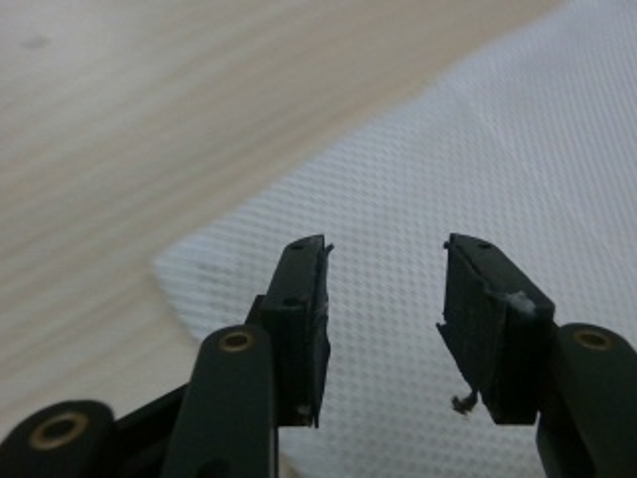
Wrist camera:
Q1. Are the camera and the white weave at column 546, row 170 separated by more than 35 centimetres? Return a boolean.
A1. False

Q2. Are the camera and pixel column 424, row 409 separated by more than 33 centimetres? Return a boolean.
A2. False

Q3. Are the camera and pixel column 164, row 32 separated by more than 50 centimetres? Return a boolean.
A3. False

